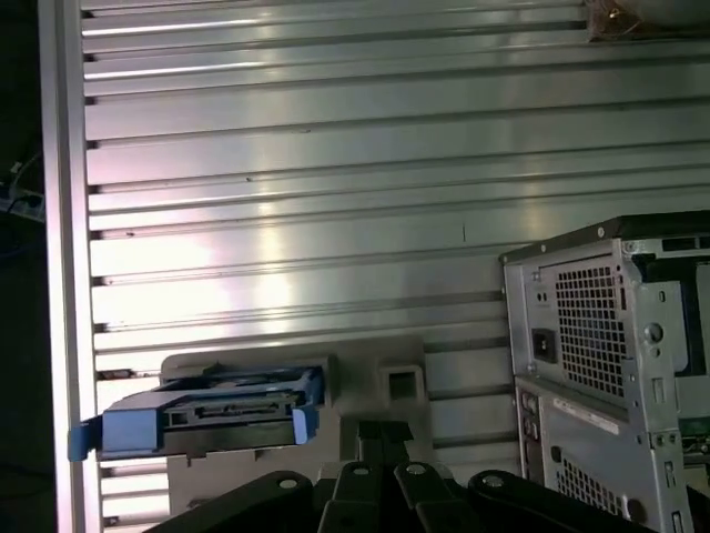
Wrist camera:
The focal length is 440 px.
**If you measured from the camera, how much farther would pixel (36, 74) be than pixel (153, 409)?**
About 1.001 m.

